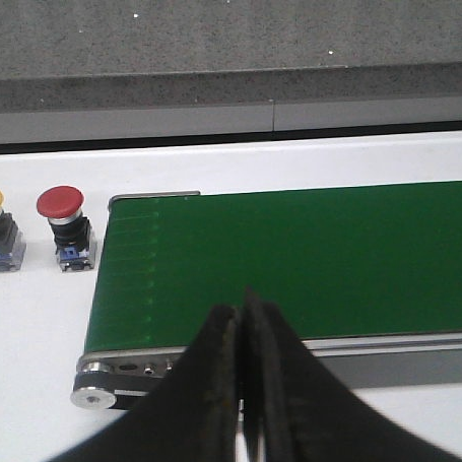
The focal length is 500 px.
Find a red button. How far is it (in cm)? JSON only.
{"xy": [59, 202], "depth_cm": 42.2}
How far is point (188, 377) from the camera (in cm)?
8.3
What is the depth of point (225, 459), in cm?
6.9
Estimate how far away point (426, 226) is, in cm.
40.2
